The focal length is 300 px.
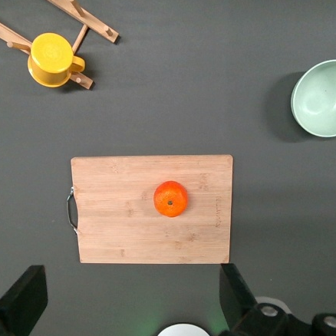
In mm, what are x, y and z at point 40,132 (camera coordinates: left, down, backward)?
(264, -74, -603)

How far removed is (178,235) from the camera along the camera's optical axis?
25.08 inches

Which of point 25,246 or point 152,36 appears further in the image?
point 25,246

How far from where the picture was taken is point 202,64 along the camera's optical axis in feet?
1.906

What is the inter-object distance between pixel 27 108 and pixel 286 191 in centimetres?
55.9

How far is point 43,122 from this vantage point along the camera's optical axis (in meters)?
0.600

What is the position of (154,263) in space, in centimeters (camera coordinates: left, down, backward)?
(3.0, 21.0, -64.9)

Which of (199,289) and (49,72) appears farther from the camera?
(199,289)

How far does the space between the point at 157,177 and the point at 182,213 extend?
3.66 inches

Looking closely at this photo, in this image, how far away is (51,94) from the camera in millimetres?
589

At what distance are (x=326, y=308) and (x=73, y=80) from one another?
2.426 feet

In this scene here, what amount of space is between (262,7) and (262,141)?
25.1 centimetres

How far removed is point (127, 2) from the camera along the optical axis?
558 millimetres

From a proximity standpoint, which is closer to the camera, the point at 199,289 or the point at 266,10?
the point at 266,10

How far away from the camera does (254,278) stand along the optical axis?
666mm

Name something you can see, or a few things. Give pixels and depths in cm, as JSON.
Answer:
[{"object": "orange", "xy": [171, 198], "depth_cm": 56.1}]

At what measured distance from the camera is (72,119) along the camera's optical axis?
1.965ft

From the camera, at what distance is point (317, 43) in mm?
575
